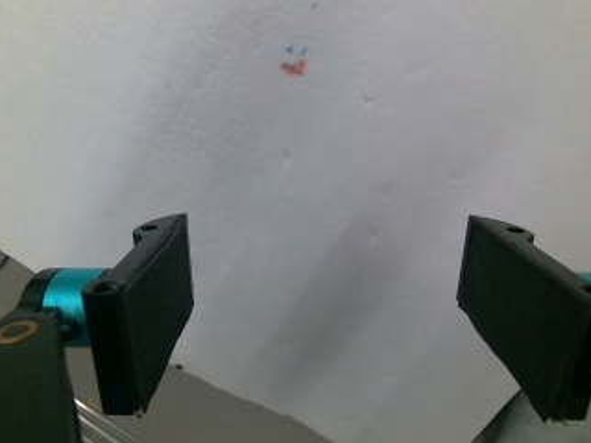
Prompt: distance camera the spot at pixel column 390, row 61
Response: approximately 13.3 centimeters

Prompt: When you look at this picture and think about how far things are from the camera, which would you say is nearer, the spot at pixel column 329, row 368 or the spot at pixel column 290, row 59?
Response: the spot at pixel column 290, row 59

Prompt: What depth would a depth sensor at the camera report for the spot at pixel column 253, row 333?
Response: approximately 15.7 centimeters

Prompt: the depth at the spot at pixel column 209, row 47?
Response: approximately 13.7 centimeters

